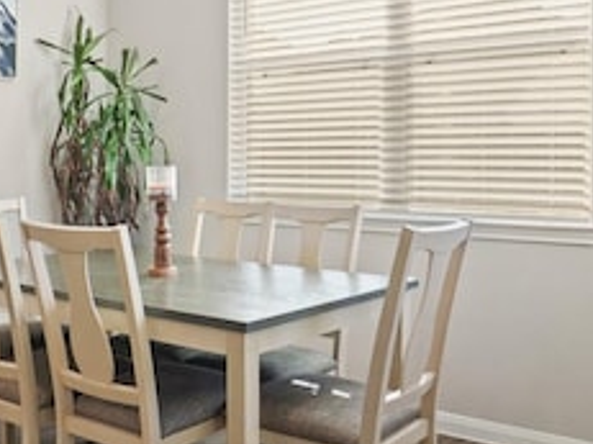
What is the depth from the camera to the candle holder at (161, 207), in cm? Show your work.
Edges: (160, 164), (160, 277)
True span parallel to the image plane: about 38.7 cm
Span in pixels = 277 - 164 = 113 px
Focal length: about 830 px
Depth = focal length * true span / span in pixels = 830 * 38.7 / 113 = 284.3 cm
